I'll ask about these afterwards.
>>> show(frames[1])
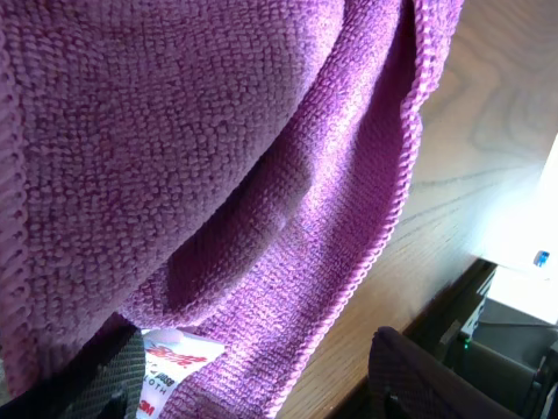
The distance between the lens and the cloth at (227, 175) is 7.9 cm.
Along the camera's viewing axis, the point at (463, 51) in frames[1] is 21.1 cm out.
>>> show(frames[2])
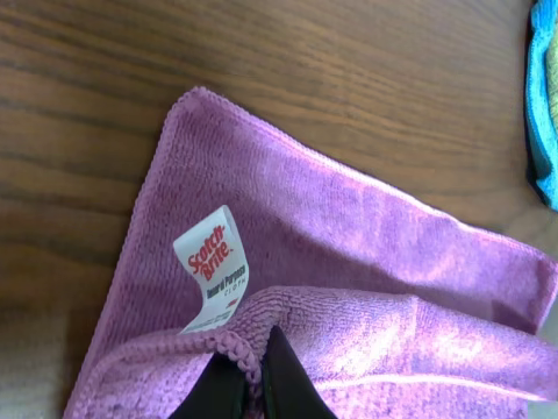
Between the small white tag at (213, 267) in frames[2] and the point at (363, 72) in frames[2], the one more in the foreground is the small white tag at (213, 267) in frames[2].
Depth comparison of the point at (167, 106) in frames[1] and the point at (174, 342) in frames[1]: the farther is the point at (174, 342) in frames[1].
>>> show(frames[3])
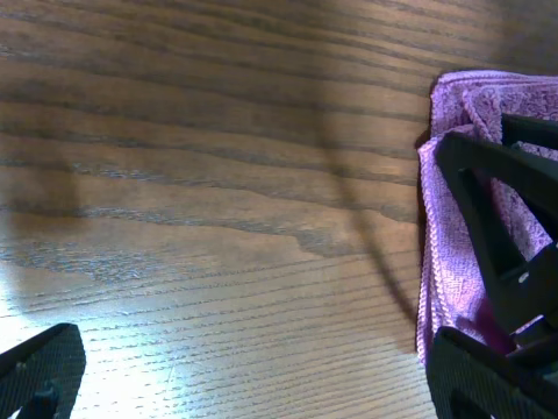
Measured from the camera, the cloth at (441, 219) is 18.5 cm away.
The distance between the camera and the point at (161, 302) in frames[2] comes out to 13.0 cm.
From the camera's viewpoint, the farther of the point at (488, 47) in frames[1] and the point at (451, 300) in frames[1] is the point at (451, 300) in frames[1].
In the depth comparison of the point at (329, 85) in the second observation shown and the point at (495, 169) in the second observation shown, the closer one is the point at (329, 85) in the second observation shown.
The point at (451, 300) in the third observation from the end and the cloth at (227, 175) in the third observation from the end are 38.4 cm apart.
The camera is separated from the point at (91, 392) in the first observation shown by 6.7 cm.
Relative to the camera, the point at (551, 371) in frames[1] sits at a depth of 31.6 cm.
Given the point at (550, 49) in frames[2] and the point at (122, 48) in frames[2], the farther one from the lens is the point at (550, 49) in frames[2].
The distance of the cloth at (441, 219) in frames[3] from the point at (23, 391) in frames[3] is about 17.4 cm.
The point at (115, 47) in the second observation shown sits 12.9 cm from the camera.
